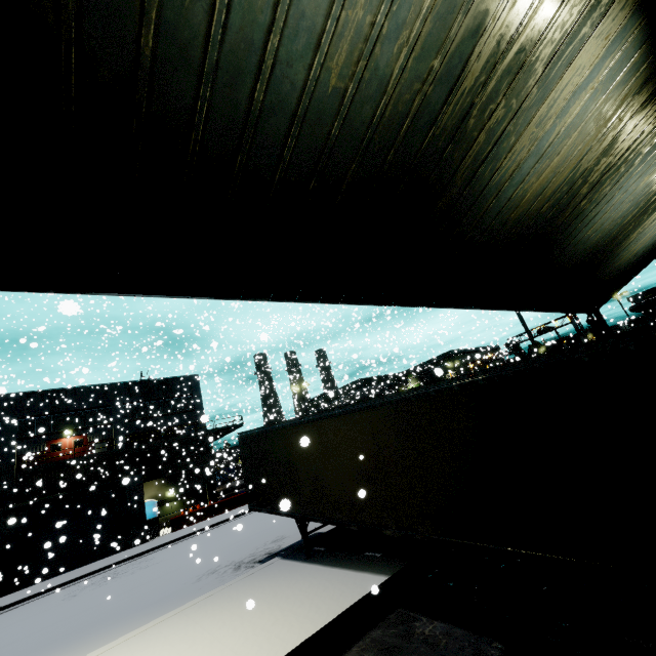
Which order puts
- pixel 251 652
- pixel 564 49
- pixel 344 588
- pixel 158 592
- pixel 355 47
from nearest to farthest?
pixel 355 47 → pixel 564 49 → pixel 251 652 → pixel 344 588 → pixel 158 592

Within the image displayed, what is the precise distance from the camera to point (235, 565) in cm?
1246

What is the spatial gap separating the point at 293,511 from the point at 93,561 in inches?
882

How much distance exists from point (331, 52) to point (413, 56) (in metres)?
1.03

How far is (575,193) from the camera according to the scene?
7.38m

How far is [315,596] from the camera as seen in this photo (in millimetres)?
7191

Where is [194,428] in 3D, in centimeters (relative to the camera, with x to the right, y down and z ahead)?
(-1389, 1048, 3406)

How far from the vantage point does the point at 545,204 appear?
710cm

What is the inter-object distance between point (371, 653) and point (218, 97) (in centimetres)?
839

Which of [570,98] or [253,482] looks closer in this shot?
[570,98]

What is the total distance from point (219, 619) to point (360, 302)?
783cm

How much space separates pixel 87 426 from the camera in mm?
31781

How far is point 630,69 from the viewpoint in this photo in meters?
5.43

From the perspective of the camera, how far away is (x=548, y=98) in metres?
5.01

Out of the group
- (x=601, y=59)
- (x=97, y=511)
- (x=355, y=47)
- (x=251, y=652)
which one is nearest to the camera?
(x=355, y=47)

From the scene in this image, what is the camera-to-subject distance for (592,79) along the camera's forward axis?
17.0 ft

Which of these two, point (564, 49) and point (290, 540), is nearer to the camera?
point (564, 49)

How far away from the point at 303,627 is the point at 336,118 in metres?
8.22

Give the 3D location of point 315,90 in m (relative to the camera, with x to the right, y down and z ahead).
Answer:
(-0.13, -2.43, 3.37)

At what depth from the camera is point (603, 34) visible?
4.65 meters

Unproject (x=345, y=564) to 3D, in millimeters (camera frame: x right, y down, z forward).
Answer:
(463, 6095, 8461)

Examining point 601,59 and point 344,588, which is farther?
point 344,588

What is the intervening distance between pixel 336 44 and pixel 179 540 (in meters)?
27.0
